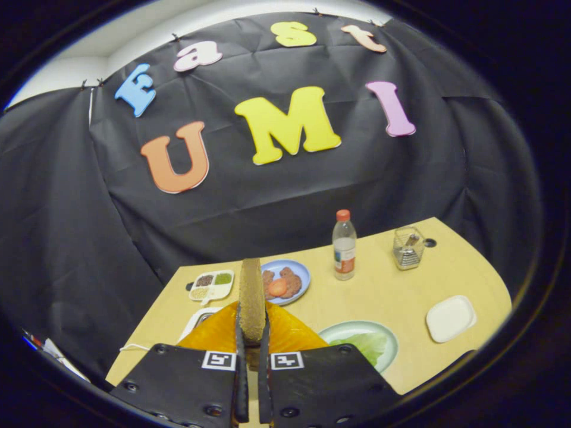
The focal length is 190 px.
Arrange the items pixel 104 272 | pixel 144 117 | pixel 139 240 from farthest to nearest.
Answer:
pixel 139 240
pixel 144 117
pixel 104 272

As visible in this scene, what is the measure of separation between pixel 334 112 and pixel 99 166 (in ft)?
3.725

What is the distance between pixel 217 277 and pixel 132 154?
2.511 ft

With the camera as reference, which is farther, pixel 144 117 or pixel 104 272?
pixel 144 117

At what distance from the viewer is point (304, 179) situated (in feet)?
2.456

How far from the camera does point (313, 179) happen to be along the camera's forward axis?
749mm

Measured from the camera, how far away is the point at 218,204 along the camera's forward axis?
75.7 cm

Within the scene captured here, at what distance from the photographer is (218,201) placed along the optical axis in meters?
0.753

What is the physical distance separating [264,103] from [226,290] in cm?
79.6

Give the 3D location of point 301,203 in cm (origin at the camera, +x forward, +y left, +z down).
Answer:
(77.5, -6.7, -5.1)

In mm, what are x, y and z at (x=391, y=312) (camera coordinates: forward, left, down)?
(351, -271, 267)

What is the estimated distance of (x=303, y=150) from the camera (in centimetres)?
71.1

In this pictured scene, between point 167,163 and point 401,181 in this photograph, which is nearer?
point 167,163

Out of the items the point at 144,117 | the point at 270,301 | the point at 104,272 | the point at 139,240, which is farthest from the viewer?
the point at 139,240

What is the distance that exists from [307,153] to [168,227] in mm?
713

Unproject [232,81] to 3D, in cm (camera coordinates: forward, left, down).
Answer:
(57.7, 18.7, -63.3)

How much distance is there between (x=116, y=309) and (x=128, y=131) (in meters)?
1.016

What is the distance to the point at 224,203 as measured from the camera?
75.9 centimetres

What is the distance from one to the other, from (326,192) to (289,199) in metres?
0.157

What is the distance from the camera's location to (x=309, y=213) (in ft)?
2.598

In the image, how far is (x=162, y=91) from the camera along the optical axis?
55.7 cm

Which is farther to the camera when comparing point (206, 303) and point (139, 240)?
point (139, 240)

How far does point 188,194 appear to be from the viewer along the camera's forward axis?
0.734 m
